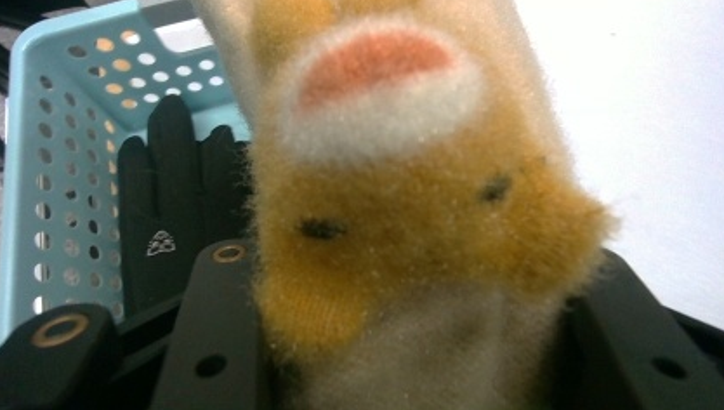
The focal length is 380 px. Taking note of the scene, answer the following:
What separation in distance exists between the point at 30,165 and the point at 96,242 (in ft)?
0.162

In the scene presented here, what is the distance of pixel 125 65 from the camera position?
0.736 feet

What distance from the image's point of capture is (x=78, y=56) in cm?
21.2

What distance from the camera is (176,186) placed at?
0.701 feet

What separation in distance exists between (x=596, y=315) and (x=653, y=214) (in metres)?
0.230

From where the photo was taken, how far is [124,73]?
0.228 meters

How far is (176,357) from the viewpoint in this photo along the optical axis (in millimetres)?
58

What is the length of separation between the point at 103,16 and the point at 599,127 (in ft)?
1.025

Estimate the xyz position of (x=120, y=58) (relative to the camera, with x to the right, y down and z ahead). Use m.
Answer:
(-0.141, -0.086, 0.219)

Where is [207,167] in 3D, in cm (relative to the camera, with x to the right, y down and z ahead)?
(-9.0, -2.2, 22.1)

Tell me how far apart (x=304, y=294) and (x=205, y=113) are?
0.240 meters

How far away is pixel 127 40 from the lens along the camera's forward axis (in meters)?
0.212

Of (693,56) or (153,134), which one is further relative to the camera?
(693,56)

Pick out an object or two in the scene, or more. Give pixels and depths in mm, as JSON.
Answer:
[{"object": "black glove", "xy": [176, 204], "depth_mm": 209}]

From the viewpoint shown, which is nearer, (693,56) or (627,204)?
(627,204)

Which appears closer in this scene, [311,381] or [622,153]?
[311,381]

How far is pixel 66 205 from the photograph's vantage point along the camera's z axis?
0.192 meters

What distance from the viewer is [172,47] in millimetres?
225
